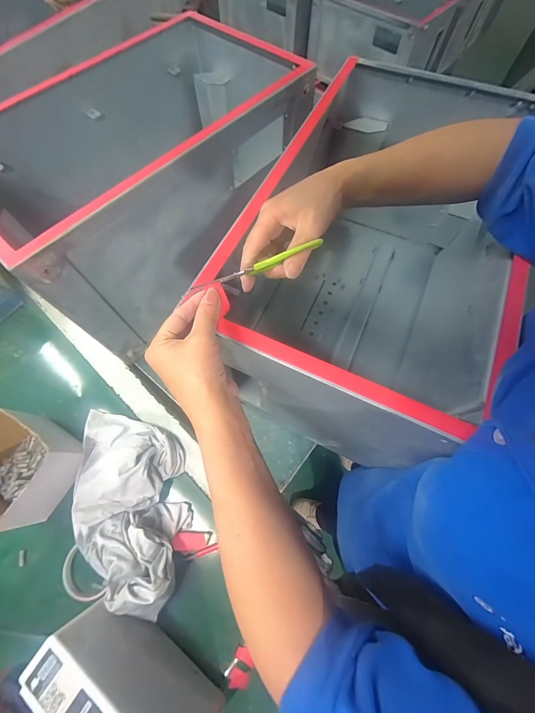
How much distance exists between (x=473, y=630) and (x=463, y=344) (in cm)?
27.8

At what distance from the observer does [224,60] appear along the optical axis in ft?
1.834

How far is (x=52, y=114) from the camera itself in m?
0.473

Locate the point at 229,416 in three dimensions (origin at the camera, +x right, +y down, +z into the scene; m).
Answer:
(-0.028, 0.042, 0.220)

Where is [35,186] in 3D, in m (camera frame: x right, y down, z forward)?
(-0.423, -0.312, 0.516)

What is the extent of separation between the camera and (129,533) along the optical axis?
1.461 feet

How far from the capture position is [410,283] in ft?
2.229

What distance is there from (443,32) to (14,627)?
86.38 inches

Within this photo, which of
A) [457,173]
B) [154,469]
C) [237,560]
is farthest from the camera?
[154,469]

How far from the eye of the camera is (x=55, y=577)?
476mm

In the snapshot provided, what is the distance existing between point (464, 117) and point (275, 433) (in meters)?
0.614

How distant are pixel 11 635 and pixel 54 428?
288mm

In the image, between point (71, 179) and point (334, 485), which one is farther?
point (334, 485)

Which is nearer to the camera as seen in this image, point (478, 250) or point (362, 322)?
point (478, 250)

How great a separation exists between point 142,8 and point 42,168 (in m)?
0.451

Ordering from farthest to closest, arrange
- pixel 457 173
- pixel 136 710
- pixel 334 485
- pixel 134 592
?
1. pixel 334 485
2. pixel 134 592
3. pixel 136 710
4. pixel 457 173

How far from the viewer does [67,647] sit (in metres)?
0.342

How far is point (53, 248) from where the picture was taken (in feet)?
1.091

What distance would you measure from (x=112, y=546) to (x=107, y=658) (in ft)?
0.378

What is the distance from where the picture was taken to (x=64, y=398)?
0.572m

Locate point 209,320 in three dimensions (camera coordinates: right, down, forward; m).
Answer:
(-0.048, -0.030, 0.240)

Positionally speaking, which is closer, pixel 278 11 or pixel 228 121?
pixel 228 121

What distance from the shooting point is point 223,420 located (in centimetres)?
21.6
